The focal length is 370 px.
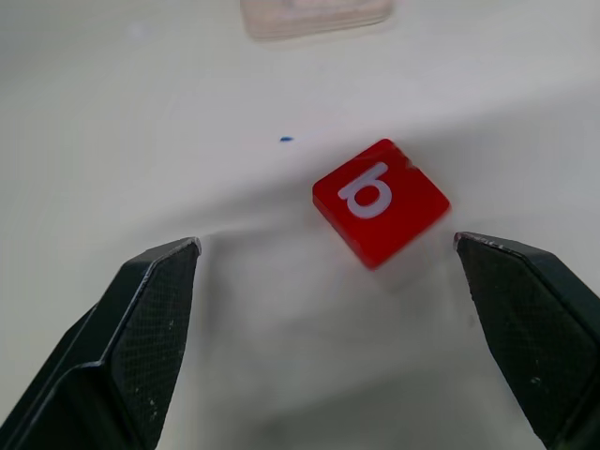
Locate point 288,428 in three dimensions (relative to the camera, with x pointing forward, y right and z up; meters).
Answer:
(0.091, -0.002, -0.051)

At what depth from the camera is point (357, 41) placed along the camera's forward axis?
0.502 feet

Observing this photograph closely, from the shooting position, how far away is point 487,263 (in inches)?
3.39

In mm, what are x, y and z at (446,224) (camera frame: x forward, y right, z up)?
(114, 47, 0)

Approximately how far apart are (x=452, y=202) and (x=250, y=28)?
11.1 centimetres

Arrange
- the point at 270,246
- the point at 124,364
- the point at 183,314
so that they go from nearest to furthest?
the point at 124,364, the point at 183,314, the point at 270,246

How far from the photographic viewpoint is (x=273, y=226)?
4.63 inches

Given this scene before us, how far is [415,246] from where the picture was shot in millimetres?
112

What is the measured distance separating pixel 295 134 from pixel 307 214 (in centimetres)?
3.2

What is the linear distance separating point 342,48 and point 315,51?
1.1 centimetres

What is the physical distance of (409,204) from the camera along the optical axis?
0.11 meters

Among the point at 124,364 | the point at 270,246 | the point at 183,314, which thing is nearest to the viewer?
the point at 124,364

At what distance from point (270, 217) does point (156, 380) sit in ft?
0.20

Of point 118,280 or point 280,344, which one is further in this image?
point 280,344

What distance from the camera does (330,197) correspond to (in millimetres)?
112

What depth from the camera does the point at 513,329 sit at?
76 millimetres

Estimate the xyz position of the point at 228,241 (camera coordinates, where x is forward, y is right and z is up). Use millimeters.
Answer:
(116, -21, -5)

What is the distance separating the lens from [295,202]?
0.394 feet

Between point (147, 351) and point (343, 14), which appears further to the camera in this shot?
point (343, 14)

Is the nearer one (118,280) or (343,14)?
(118,280)

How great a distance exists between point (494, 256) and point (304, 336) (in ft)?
0.17

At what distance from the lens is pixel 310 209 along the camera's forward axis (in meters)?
0.12

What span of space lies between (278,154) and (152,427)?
8.9 cm
